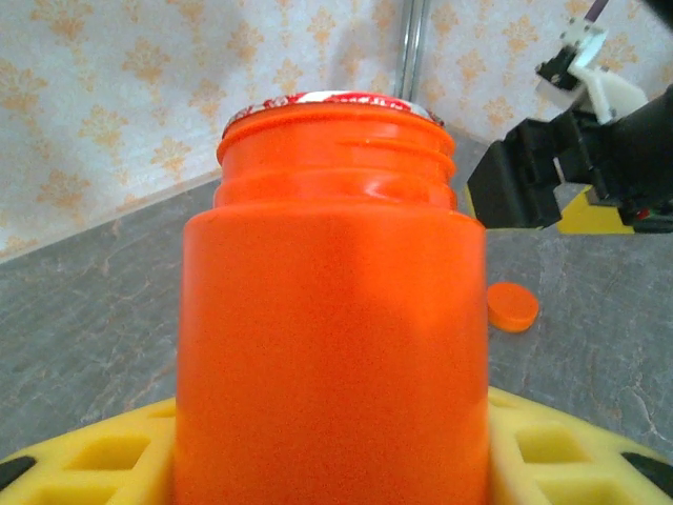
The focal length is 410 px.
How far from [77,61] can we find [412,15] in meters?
0.56

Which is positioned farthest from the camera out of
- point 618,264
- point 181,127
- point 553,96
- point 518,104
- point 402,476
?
point 518,104

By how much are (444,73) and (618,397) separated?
0.63 m

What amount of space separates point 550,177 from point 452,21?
1.965 feet

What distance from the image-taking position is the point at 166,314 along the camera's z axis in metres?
0.41

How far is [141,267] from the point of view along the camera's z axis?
45.8 centimetres

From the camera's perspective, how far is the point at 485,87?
0.73m

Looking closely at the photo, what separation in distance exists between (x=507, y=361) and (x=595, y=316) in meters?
0.12

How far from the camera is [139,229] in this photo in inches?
20.09

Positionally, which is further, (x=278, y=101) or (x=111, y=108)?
(x=111, y=108)

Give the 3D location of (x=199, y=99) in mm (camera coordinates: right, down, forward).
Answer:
(-183, -214, 572)

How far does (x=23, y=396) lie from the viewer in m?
0.34

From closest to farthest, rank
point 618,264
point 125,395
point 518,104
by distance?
1. point 125,395
2. point 618,264
3. point 518,104

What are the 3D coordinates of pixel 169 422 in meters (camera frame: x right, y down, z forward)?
(-0.028, 0.030, 0.072)

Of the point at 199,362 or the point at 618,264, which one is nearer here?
the point at 199,362

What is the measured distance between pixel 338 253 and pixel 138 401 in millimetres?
347

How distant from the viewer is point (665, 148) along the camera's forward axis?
8.55 inches

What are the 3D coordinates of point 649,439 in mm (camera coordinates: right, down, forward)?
(248, 145, 320)

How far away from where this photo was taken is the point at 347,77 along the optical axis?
73.9 centimetres

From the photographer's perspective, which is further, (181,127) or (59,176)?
(181,127)

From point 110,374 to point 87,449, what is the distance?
337mm

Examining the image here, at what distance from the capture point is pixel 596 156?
23.8cm

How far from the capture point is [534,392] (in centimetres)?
34.9
